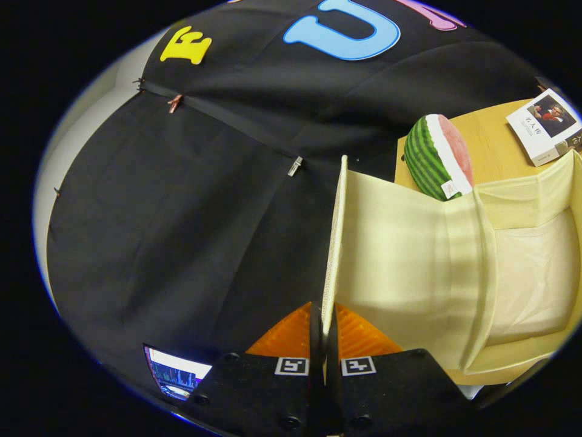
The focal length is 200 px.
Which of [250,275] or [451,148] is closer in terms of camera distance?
[451,148]

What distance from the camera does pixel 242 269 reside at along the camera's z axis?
75.3cm

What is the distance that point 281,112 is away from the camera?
724 mm

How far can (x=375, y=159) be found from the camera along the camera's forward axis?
2.604 feet

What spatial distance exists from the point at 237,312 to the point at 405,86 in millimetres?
1141

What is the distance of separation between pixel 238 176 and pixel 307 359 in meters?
0.814

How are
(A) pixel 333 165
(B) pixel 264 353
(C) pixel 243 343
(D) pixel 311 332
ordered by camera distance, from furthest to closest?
1. (A) pixel 333 165
2. (C) pixel 243 343
3. (D) pixel 311 332
4. (B) pixel 264 353

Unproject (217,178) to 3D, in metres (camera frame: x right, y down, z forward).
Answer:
(-0.308, -0.189, 0.768)

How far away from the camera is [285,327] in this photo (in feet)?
0.342

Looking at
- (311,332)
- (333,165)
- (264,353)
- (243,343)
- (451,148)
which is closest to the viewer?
(264,353)

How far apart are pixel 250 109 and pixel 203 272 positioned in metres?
0.783

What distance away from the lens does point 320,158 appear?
0.884m

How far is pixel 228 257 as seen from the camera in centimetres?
74.1

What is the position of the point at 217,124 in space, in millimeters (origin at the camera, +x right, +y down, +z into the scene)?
(-360, -498, 789)

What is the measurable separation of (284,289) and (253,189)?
49.9 cm

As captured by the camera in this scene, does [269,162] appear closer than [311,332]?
No

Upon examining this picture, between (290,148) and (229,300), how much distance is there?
0.792 m

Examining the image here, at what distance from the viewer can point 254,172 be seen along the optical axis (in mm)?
828

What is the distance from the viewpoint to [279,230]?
0.829 meters

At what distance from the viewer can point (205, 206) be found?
0.738 meters

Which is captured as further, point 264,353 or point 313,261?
point 313,261

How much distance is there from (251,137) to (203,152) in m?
0.233

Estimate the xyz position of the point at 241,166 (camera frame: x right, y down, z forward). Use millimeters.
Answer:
(-217, -252, 810)
